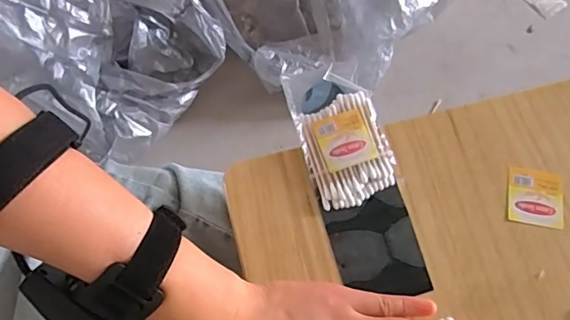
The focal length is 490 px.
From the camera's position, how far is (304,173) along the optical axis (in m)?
0.371

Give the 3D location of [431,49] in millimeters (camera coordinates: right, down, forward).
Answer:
(318, -240, 1053)

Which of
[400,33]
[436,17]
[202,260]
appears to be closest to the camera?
[202,260]

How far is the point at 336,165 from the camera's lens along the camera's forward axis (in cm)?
36.7

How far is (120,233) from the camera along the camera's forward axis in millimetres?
263

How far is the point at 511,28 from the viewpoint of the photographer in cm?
104.9

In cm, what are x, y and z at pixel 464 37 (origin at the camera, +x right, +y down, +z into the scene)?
(38.8, -26.6, 104.9)

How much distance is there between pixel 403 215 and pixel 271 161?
10.7cm

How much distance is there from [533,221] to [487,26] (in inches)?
31.94

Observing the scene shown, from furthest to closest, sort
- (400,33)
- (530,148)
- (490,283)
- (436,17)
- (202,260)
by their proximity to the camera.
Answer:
(436,17) > (400,33) > (530,148) > (490,283) > (202,260)

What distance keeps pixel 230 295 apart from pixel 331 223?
0.099 metres

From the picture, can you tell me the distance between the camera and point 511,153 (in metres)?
0.377

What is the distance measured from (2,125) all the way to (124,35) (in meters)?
0.829

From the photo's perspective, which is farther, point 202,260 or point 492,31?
point 492,31

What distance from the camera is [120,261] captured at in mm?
260

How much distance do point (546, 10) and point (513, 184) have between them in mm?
870

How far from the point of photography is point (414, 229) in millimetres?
357

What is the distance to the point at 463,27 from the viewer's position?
3.445ft

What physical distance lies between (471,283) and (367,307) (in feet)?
0.262

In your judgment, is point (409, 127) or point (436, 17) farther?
point (436, 17)

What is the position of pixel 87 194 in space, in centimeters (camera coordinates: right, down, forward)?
(-10.4, 1.8, 25.5)

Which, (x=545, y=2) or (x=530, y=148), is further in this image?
(x=545, y=2)

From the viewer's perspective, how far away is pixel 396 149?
1.245ft
